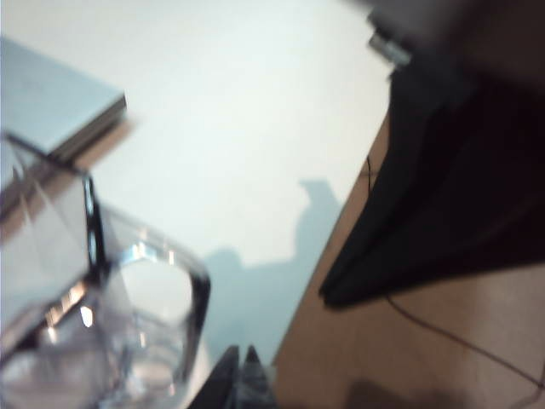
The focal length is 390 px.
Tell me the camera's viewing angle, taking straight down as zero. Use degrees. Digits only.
38

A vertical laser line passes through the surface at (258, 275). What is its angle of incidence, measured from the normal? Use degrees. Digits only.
0

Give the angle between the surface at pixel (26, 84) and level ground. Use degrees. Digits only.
1

